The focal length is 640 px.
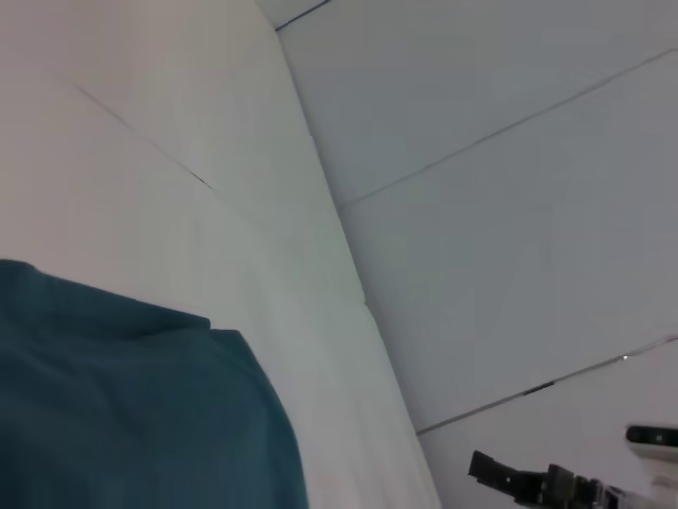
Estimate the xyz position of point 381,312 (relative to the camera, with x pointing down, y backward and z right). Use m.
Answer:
(0.084, -1.019, 0.079)

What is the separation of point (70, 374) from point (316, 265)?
0.537 metres

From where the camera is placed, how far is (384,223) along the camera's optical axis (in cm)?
106.3

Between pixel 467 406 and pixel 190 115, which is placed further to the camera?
pixel 467 406

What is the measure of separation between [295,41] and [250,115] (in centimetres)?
45.6

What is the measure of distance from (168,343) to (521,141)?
0.797m

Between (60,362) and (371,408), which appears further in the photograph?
(371,408)

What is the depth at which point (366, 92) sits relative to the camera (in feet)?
3.743

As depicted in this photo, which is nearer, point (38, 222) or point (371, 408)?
point (38, 222)

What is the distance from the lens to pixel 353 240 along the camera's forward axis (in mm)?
1074

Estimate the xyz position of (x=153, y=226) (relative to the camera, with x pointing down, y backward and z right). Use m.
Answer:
(-0.023, -0.458, -0.127)

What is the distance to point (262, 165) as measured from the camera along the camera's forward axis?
0.778 meters

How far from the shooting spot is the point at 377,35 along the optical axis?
1.157 meters

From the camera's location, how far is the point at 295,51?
3.991ft

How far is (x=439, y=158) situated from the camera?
1.057m

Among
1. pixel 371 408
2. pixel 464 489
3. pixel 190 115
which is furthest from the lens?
pixel 464 489

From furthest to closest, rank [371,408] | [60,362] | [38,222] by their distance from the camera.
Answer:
[371,408]
[38,222]
[60,362]

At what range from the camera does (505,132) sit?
102.6 centimetres

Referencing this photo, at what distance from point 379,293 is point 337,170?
23.8 centimetres

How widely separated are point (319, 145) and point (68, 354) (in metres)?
0.890

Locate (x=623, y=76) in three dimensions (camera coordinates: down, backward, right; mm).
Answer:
(-274, -978, 437)

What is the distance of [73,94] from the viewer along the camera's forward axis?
0.435 m

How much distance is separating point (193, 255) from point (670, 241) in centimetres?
69.4
